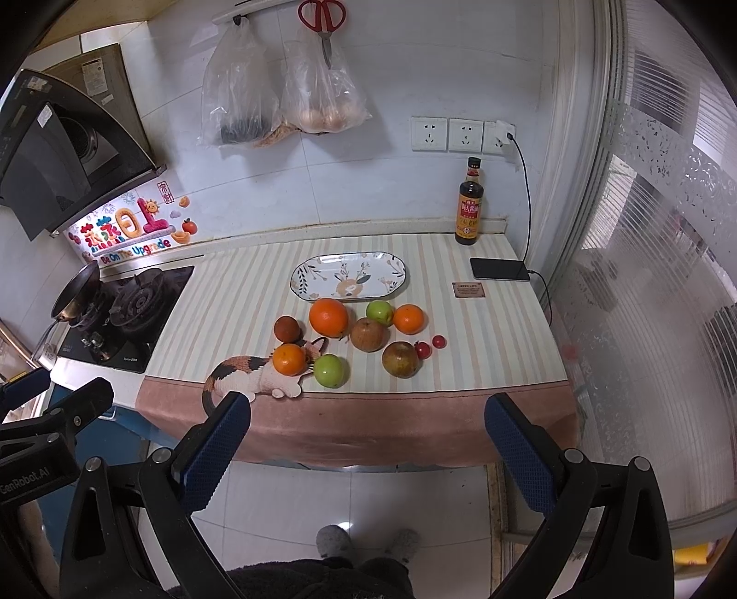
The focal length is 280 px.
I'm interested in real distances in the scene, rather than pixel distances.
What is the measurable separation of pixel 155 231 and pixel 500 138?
42.81 inches

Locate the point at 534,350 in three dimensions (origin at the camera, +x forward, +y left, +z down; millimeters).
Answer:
(516, -350, 79)

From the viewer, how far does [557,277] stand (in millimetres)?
646

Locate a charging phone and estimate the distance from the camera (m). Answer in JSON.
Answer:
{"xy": [499, 268], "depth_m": 0.661}

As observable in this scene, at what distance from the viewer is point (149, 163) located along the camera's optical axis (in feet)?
1.641

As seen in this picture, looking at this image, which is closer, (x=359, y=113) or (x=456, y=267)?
(x=359, y=113)

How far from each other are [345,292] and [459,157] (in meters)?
0.443

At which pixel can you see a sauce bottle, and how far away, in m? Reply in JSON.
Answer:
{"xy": [469, 207], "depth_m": 0.649}

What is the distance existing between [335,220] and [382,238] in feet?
0.469

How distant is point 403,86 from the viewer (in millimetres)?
474

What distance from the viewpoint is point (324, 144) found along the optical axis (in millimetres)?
597

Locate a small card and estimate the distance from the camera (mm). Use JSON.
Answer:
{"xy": [469, 290], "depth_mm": 635}

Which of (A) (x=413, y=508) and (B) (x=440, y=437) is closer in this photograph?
(B) (x=440, y=437)

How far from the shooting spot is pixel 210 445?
0.255 ft

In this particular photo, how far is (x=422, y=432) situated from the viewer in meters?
0.445

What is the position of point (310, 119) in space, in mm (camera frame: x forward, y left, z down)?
(450, 107, -374)

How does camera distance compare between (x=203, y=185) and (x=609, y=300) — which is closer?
(x=609, y=300)

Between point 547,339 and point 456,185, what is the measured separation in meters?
0.446

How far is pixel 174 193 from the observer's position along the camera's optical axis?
66.8 centimetres

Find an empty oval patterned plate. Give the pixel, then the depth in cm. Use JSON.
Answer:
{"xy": [348, 276], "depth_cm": 68.9}

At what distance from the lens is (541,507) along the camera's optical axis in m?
0.059
